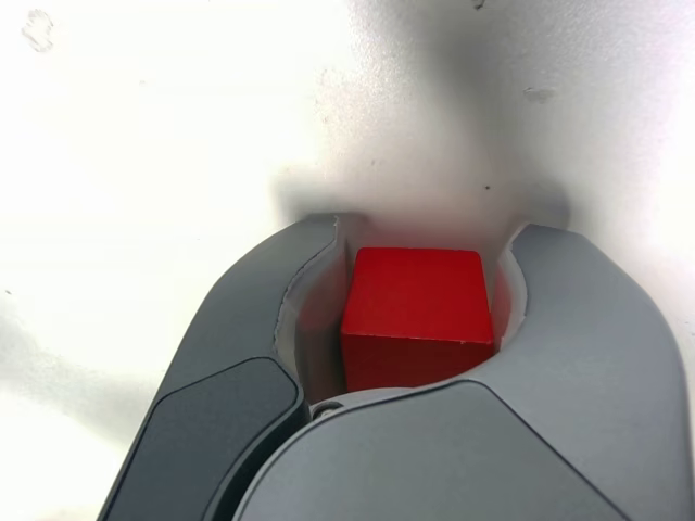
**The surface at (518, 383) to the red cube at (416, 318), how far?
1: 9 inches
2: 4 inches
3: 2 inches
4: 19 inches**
3

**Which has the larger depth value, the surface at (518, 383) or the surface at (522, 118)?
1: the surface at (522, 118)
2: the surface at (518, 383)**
1

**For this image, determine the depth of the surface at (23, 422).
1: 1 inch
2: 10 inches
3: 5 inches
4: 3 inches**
2

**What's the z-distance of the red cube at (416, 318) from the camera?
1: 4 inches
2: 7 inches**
1

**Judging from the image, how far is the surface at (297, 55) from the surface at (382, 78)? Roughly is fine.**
1 inch

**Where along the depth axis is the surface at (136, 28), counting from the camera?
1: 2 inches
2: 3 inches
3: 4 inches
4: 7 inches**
3

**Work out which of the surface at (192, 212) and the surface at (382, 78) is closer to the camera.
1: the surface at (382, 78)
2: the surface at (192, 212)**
1

